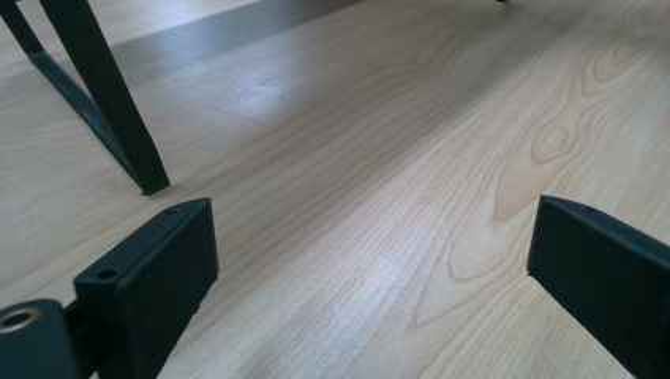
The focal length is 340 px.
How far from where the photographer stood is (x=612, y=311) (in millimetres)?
65

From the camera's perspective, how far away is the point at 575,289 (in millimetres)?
73

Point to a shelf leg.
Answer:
(111, 101)
